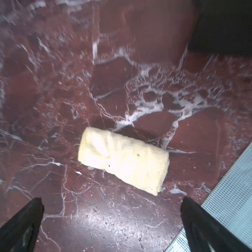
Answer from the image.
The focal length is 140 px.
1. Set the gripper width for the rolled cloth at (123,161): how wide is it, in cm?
Something like 6.4 cm.
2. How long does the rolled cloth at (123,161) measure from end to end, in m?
Around 0.148 m, longest side.
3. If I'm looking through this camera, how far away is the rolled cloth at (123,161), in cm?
The camera is 22.6 cm from the rolled cloth at (123,161).
